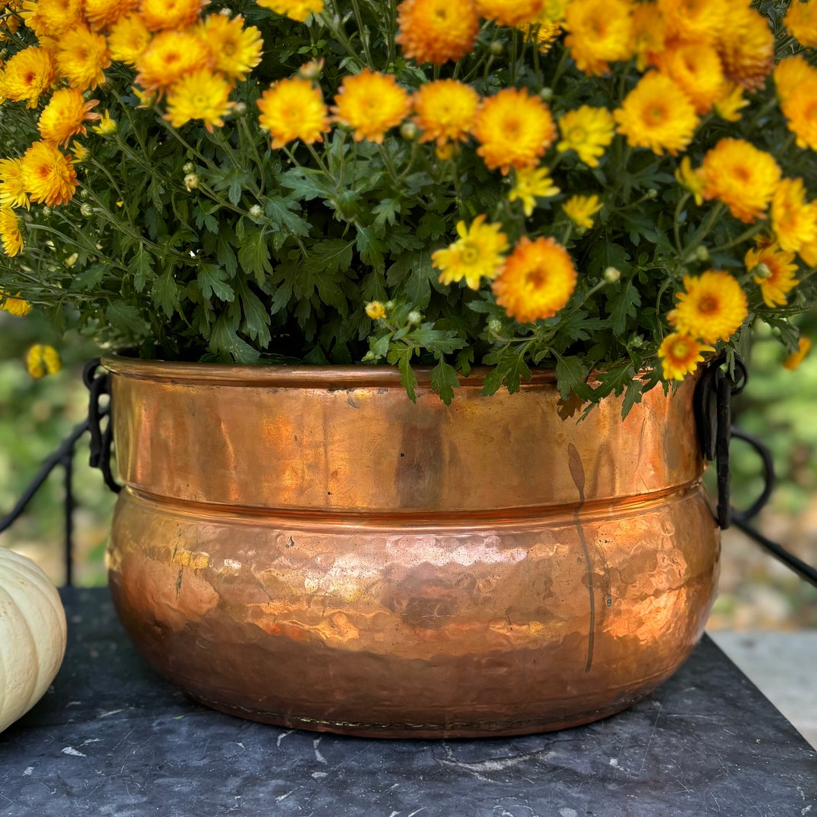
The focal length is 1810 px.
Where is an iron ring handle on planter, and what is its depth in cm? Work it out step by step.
Position in the image: (718, 424)
Opposite edges: (718, 359), (721, 526)
Size in the image = √((721 - 718)² + (526 - 359)²) = 167 px
Real size ≈ 10.5 cm
Distance = focal length × real size / size in the image = 1810 × 10.5 / 167 = 113.8 cm
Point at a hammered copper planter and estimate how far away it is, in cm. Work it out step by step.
Position in the image: (406, 548)
Opposite edges: (116, 522), (713, 575)
Size in the image = √((713 - 116)² + (575 - 522)²) = 599 px
Real size ≈ 34.1 cm
Distance = focal length × real size / size in the image = 1810 × 34.1 / 599 = 103.0 cm
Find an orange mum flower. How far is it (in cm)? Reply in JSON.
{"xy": [438, 20], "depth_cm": 89.6}
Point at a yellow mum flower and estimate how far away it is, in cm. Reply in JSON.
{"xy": [816, 107], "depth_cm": 88.7}
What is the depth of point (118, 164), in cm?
103.7
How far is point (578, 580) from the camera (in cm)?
102.8
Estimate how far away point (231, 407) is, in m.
1.036
